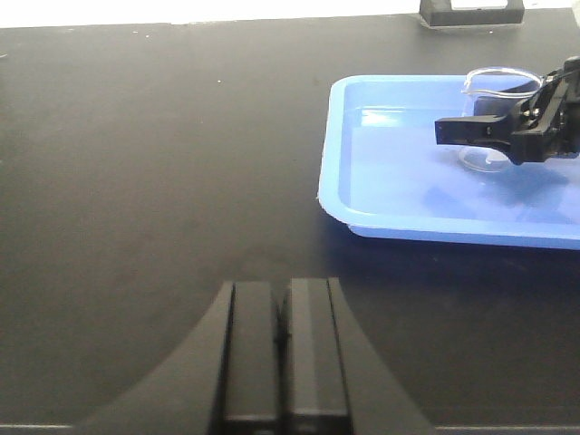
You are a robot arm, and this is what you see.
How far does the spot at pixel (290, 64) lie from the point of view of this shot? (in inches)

That's 24.2in.

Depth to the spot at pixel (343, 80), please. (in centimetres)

48.5cm or so.

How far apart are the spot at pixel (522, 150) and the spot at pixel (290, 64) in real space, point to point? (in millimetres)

About 367mm, straight-line.

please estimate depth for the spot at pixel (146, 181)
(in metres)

The camera is 0.401m from the spot at pixel (146, 181).

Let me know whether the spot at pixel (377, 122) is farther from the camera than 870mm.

no

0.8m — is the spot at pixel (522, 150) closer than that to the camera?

yes

